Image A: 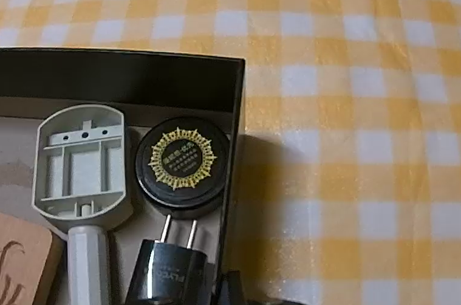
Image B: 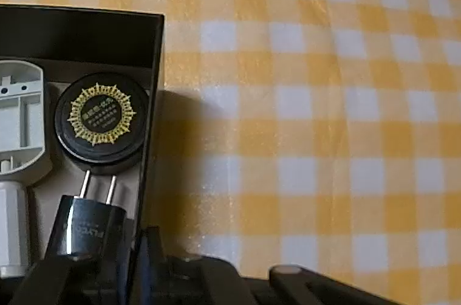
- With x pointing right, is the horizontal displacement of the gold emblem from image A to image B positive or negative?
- negative
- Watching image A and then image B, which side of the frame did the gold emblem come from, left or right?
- right
